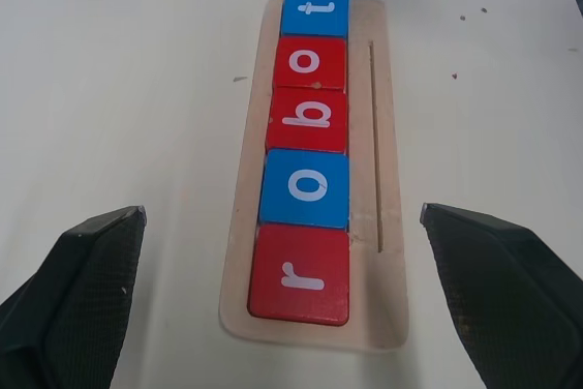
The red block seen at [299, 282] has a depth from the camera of 0.117 m.
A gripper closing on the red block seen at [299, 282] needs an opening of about 0.028 m.
